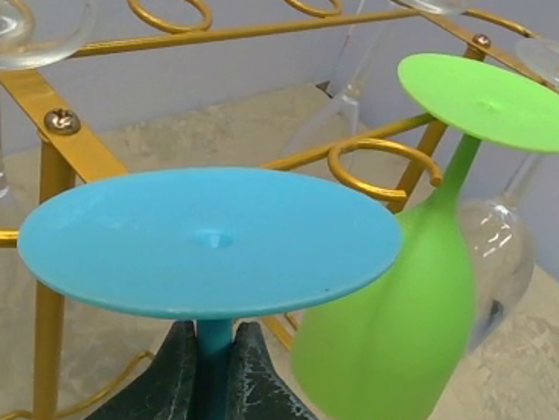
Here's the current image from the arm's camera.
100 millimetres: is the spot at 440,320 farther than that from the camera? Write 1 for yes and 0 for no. 1
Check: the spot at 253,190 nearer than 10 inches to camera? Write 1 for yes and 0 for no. 1
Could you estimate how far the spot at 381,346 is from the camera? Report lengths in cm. 26.6 centimetres
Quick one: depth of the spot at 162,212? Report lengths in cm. 12.2 centimetres
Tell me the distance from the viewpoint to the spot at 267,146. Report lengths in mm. 778 millimetres
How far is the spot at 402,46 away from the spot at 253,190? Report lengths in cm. 79.8 centimetres
